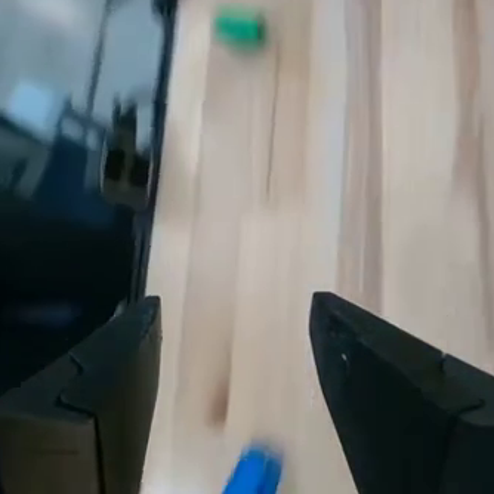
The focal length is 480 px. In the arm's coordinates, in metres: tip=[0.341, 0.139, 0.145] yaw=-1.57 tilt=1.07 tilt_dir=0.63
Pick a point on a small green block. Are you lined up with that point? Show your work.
Small green block: at (240, 22)
Where the gripper would land, going straight down: (466, 374)
Gap right in the image ≈ -0.080 m
Gap up in the image ≈ 0.238 m
Image right, in the arm's axes = (cos(yaw), sin(yaw)) = (cos(-1.57), sin(-1.57)) = (0.001, -1.000)
Image up, in the arm's axes = (-sin(yaw), cos(yaw)) = (1.000, 0.001)
Move = gap right × image right + gap up × image up = -0.080 × (0.001, -1.000) + 0.238 × (1.000, 0.001) = (0.238, 0.080) m
Target = tip + move = (0.341, 0.139) + (0.238, 0.080) = (0.579, 0.219) m
Length of the move = √(0.238² + 0.080²) = 0.251 m
Lined up (within 0.02 m)? 0.251 ≥ 0.02, so no
